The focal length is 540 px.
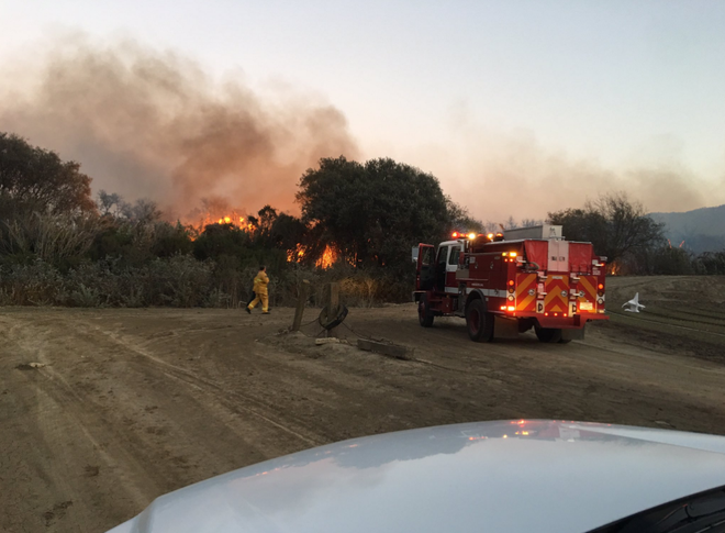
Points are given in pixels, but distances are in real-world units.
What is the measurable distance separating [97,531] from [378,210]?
30464 millimetres

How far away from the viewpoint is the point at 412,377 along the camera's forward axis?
339 inches

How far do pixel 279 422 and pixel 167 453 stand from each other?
1350 millimetres

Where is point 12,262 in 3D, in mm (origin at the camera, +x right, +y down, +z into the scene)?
(-14255, -179, 22000)

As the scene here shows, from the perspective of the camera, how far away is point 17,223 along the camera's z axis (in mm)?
24688

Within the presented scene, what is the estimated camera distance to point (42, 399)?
6.97 metres

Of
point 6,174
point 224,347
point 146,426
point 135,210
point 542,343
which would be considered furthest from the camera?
point 135,210

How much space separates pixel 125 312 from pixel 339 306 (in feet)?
31.1

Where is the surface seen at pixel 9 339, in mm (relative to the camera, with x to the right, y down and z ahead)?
(-7649, 1570, 11695)

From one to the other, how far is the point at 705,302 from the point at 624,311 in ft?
22.2

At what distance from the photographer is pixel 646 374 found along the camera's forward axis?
9750 millimetres

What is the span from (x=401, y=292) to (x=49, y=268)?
17701 mm

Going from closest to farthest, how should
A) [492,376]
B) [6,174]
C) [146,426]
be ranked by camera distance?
[146,426], [492,376], [6,174]

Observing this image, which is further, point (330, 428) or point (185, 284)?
point (185, 284)

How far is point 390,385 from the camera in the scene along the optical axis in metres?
8.11

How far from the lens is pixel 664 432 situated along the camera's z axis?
254 centimetres

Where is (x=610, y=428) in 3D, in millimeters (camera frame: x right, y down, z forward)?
(1199, 782, 2613)

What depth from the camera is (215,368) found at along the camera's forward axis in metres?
9.19

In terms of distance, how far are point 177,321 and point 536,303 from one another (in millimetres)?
10244

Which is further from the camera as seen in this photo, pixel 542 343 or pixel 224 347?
pixel 542 343

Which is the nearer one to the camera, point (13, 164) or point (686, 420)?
point (686, 420)

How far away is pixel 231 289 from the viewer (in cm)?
2372

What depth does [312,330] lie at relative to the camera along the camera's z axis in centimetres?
1422
